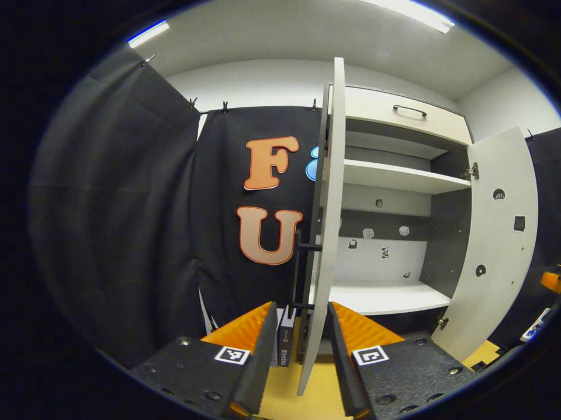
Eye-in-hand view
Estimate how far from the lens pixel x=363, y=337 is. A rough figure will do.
7 cm.

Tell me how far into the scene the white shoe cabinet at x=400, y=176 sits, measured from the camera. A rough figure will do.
44 cm.

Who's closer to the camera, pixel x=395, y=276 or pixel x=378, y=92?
Pixel x=378, y=92.

